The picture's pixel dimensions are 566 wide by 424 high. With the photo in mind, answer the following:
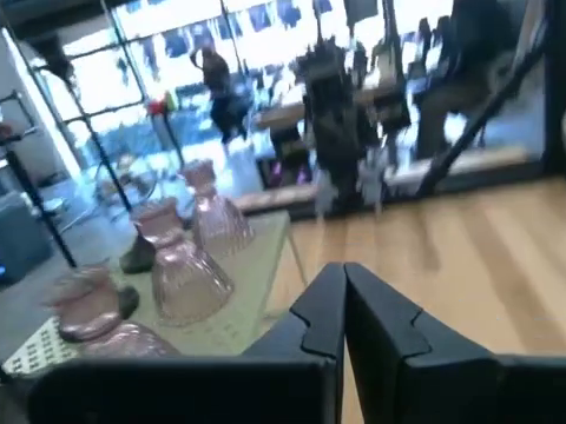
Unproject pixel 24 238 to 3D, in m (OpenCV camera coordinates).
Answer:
(-2.120, 0.219, 3.269)

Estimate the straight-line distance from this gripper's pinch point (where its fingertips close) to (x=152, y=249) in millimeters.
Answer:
247

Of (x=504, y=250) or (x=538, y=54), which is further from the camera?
(x=538, y=54)

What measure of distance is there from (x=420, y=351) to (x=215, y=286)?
29.3 centimetres

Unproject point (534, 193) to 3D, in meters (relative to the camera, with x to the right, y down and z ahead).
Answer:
(0.443, -0.032, 0.638)

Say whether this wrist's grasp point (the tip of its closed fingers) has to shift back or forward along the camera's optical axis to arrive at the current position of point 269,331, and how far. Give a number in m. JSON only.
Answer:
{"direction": "back", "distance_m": 0.041}

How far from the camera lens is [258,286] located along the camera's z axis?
1.132 feet

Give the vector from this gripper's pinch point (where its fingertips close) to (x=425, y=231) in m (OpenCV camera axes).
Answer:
(0.222, 0.013, 0.521)

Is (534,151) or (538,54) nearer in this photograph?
(538,54)

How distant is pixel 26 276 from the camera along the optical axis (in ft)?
10.62

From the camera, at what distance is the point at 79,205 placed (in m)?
4.37

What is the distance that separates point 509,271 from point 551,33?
0.40 metres

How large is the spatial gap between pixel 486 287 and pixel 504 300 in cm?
3.2

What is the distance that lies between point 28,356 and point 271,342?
0.37 metres

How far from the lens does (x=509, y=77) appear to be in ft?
2.04

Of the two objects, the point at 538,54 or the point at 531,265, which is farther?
the point at 538,54

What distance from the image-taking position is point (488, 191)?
69.4 cm

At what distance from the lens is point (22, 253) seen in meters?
3.25

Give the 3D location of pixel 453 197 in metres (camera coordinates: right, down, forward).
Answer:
(0.329, -0.028, 0.715)

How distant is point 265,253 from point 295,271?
23.8 cm

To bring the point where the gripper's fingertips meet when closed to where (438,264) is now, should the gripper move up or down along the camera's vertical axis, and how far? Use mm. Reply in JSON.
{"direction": "down", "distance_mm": 55}

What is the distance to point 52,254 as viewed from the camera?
3.49 m

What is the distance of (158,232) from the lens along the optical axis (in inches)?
12.26

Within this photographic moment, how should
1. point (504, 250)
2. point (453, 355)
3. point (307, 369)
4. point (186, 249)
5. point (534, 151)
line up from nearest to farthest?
point (307, 369)
point (453, 355)
point (186, 249)
point (504, 250)
point (534, 151)

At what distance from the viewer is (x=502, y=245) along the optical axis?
0.53 meters

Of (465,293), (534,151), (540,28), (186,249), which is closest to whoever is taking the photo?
(186,249)

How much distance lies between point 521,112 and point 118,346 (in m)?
0.75
